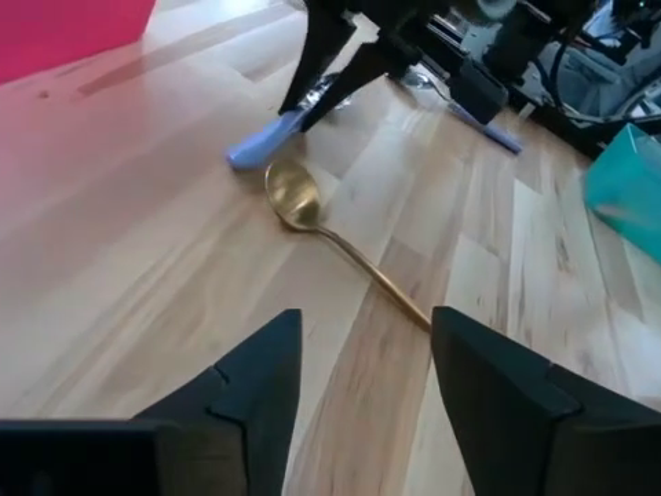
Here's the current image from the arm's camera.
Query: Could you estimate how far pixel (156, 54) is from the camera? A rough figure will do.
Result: 28 cm
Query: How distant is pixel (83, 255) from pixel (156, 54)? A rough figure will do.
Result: 17 cm
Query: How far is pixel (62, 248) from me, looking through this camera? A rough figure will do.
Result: 17 cm
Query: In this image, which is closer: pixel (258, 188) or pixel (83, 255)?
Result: Pixel (83, 255)
